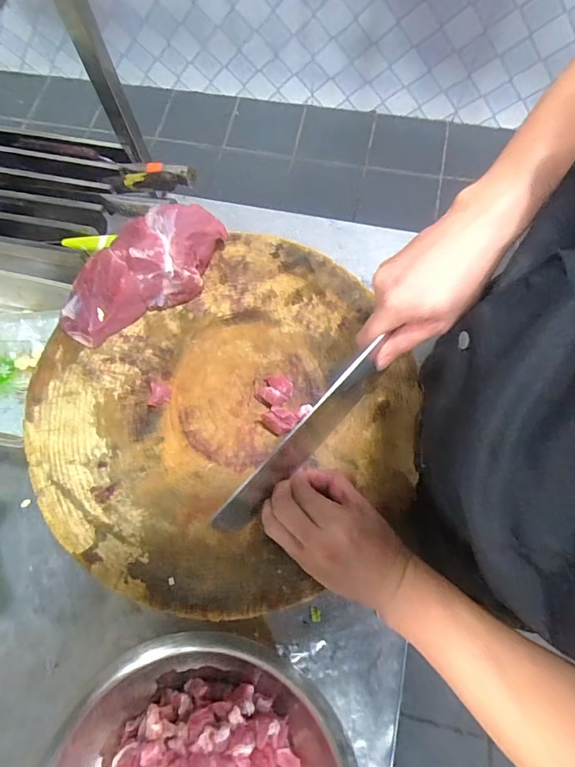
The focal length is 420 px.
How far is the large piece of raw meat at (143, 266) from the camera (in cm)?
46.4
